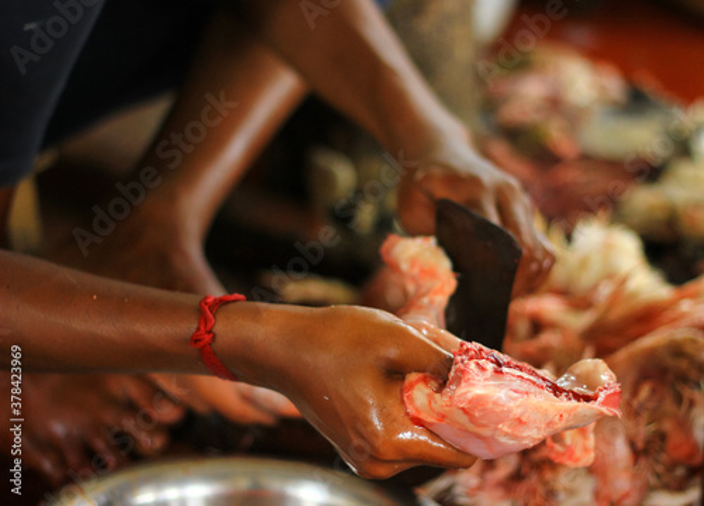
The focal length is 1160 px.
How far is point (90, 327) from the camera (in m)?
0.83
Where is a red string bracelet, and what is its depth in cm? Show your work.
Location: (209, 336)
Endpoints: (211, 371), (213, 296)
Span in the image = sqrt((213 - 211)^2 + (371 - 296)^2) = 75 px
Physical span ≈ 5.3 cm
Distance = focal length * physical span / span in the image = 1160 * 5.3 / 75 = 82.0 cm
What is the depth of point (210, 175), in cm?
122.3
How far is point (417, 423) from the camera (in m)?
0.77
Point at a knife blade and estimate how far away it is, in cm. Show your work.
Location: (478, 272)
Endpoints: (466, 207), (490, 347)
Span in the image = sqrt((490 - 466)^2 + (347 - 207)^2) = 142 px
Physical span ≈ 11.2 cm
Distance = focal length * physical span / span in the image = 1160 * 11.2 / 142 = 91.5 cm
